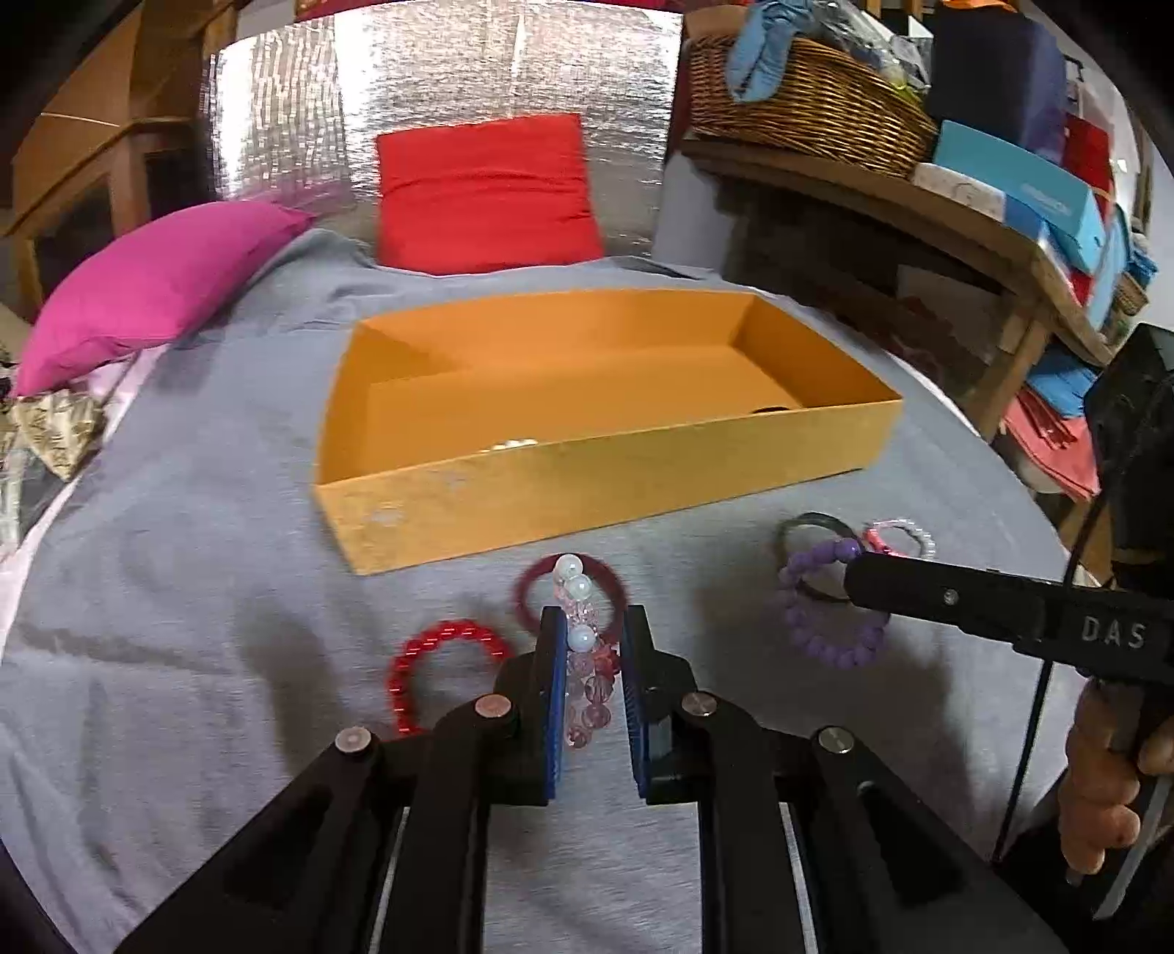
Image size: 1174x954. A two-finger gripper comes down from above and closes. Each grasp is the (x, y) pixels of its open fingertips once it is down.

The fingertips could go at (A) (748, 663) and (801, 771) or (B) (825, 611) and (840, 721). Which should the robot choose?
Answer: B

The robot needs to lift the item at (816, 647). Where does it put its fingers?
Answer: [[800, 709], [831, 600]]

